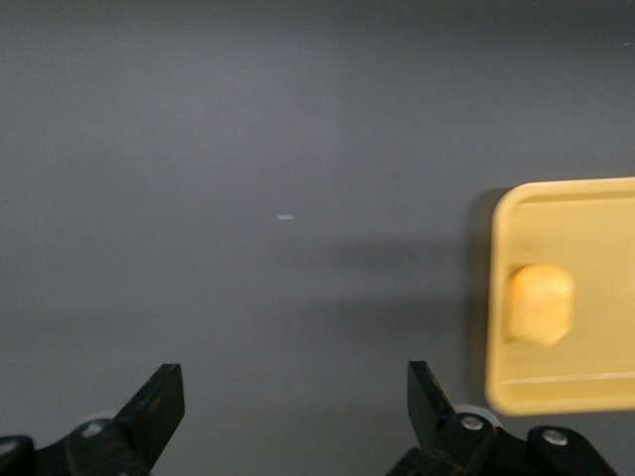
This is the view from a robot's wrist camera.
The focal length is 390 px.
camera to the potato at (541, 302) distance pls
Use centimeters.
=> 38.3 cm
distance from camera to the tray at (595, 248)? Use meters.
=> 0.425 m
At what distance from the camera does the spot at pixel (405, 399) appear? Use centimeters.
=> 45.6 cm
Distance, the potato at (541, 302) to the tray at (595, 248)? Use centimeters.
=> 10.9 cm
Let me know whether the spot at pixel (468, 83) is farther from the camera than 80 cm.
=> no
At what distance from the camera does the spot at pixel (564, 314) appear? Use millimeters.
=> 384 mm
